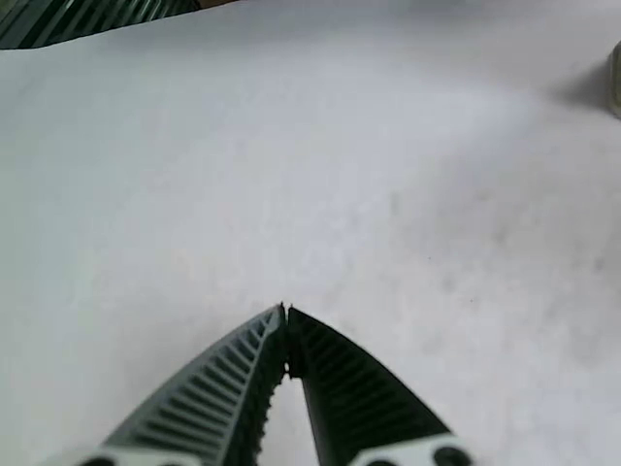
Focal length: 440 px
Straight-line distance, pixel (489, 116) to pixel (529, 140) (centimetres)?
roughly 2.9 cm
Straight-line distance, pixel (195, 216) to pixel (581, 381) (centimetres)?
roughly 21.8 cm
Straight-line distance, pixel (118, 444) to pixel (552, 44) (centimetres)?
roughly 31.6 cm
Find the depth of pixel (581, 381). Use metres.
Depth: 0.172 m.
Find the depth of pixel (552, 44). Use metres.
It's about 0.278 m away.
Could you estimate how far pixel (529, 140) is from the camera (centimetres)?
Its depth is about 24.2 cm.
